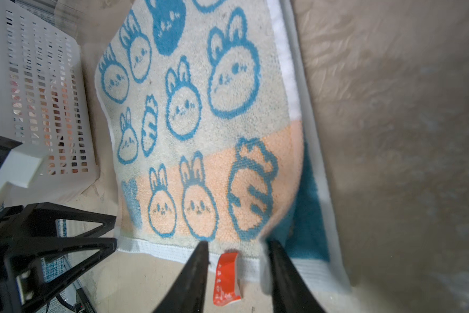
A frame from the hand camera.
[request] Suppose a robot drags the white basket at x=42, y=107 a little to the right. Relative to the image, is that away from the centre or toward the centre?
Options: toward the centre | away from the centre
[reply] toward the centre
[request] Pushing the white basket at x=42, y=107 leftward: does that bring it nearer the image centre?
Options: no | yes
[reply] no
